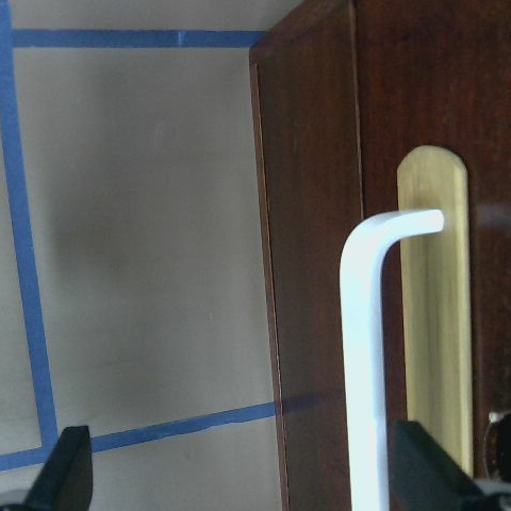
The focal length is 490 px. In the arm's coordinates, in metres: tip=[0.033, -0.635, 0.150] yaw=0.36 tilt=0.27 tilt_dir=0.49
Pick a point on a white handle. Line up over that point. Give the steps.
White handle: pixel (371, 240)
Where the gripper would land: (156, 333)
Error right in the image ~ 0.042 m
Error up in the image ~ 0.062 m
Image right, in the arm's axes = (cos(yaw), sin(yaw)) = (cos(0.36), sin(0.36)) = (0.936, 0.352)
Image up, in the arm's axes = (-sin(yaw), cos(yaw)) = (-0.352, 0.936)
Move = error right * image right + error up * image up = 0.042 * (0.936, 0.352) + 0.062 * (-0.352, 0.936) = (0.017, 0.073) m
New position = tip + move = (0.033, -0.635) + (0.017, 0.073) = (0.050, -0.562) m
Length of the move = sqrt(0.017**2 + 0.073**2) = 0.075 m
Lined up before moving (within 0.02 m)? 0.075 >= 0.02, so no
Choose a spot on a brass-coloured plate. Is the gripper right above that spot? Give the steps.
Brass-coloured plate: pixel (432, 175)
Where the gripper would land: (156, 333)
Error right in the image ~ 0.065 m
Error up in the image ~ 0.082 m
Image right, in the arm's axes = (cos(yaw), sin(yaw)) = (cos(0.36), sin(0.36)) = (0.936, 0.352)
Image up, in the arm's axes = (-sin(yaw), cos(yaw)) = (-0.352, 0.936)
Move = error right * image right + error up * image up = 0.065 * (0.936, 0.352) + 0.082 * (-0.352, 0.936) = (0.032, 0.100) m
New position = tip + move = (0.033, -0.635) + (0.032, 0.100) = (0.065, -0.535) m
Length of the move = sqrt(0.032**2 + 0.100**2) = 0.105 m
Lined up (within 0.02 m)? 0.105 >= 0.02, so no
